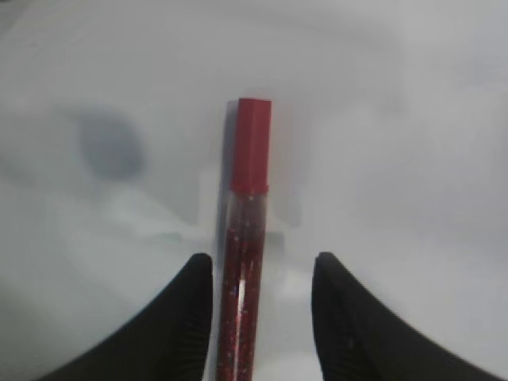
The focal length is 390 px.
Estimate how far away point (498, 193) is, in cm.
14.3
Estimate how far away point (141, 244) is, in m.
0.152
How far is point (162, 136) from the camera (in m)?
0.147
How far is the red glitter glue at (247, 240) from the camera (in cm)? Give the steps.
Real size ≈ 1.4 cm
Opposite edges: (226, 239), (263, 242)
Size in the image = √((263 − 226)² + (242 − 239)²) = 37 px
Depth = focal length × real size ÷ size in the image = 390 × 1.4 ÷ 37 = 14.8 cm
